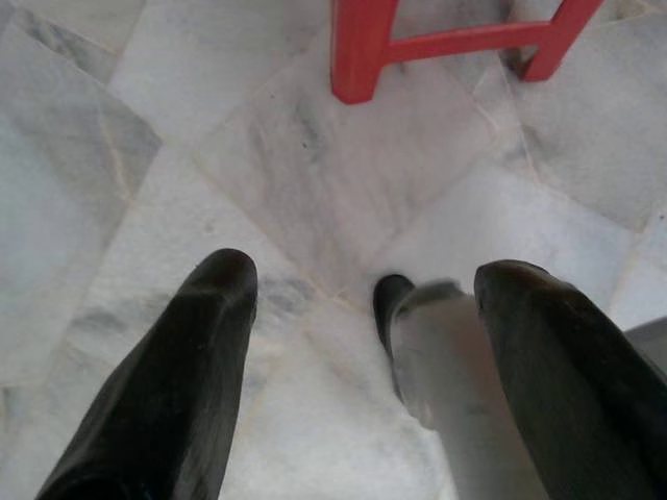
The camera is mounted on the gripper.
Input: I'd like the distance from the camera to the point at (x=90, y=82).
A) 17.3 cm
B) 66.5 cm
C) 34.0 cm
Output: B
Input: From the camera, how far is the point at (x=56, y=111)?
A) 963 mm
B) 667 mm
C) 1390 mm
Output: B
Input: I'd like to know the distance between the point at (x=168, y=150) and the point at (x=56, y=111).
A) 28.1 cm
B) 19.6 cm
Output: B
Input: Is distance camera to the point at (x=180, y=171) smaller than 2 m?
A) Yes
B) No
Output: A
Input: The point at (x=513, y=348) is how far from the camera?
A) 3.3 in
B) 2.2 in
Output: A
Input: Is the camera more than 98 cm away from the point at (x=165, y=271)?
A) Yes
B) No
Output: B
